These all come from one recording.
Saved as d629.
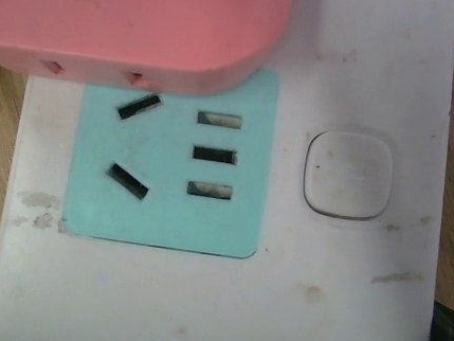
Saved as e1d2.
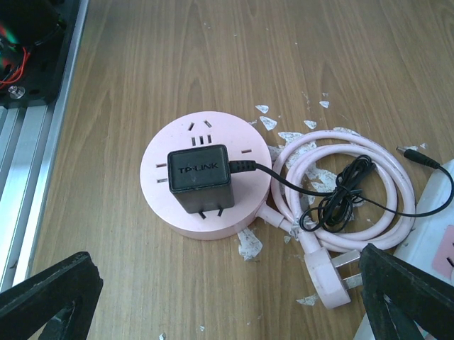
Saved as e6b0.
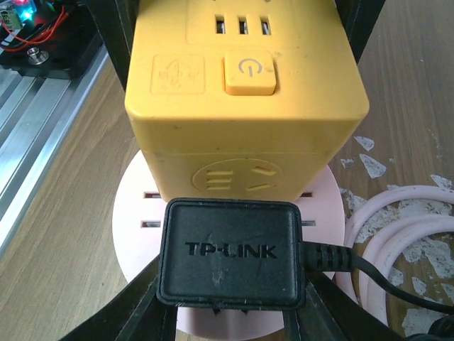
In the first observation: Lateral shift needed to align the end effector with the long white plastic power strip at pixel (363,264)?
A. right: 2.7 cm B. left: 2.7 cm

A.

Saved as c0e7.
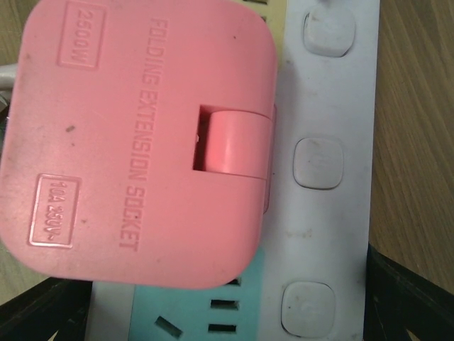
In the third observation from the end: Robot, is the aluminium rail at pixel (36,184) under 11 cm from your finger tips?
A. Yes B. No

B.

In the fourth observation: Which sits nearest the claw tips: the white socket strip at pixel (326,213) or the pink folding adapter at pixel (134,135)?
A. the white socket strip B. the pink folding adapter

A.

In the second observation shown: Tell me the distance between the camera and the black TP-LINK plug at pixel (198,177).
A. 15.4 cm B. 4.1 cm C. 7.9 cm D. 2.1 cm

A.

